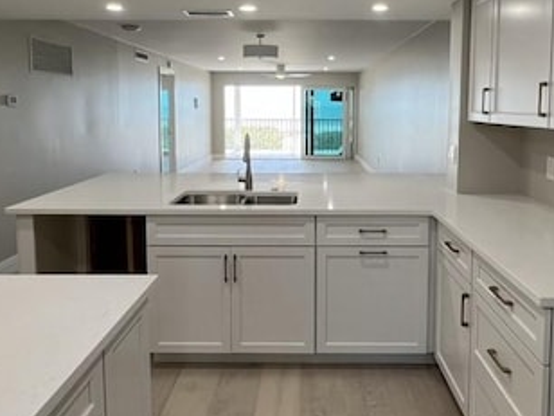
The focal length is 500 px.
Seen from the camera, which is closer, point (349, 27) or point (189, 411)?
point (189, 411)

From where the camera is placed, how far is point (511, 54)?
92.3 inches

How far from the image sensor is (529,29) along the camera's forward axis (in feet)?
7.02

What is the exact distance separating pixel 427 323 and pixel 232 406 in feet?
3.76

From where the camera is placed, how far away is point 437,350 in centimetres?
285

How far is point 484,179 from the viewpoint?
3.08m

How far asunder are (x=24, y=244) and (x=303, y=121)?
1012 cm

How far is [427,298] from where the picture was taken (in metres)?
2.88

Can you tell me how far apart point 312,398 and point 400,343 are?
1.95 ft

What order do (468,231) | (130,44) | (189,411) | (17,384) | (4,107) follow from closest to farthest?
(17,384) < (468,231) < (189,411) < (4,107) < (130,44)

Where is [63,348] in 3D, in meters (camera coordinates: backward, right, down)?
(-1.27, -0.50, 0.32)

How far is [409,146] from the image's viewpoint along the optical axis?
19.8 feet

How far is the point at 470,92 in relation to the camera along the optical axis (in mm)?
2944

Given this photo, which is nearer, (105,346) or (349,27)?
(105,346)

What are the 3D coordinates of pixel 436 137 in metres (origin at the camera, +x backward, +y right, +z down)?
(-4.73, 1.57, -0.70)

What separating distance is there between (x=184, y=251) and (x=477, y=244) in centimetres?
162

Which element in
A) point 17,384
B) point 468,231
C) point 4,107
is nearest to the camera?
point 17,384

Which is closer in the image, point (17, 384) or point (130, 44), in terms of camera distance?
point (17, 384)

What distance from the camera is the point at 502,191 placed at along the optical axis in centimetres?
308

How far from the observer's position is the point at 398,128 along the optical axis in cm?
678

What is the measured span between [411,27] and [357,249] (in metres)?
2.91

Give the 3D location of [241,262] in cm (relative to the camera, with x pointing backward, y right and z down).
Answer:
(-293, -19, 29)

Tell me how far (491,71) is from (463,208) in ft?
2.52
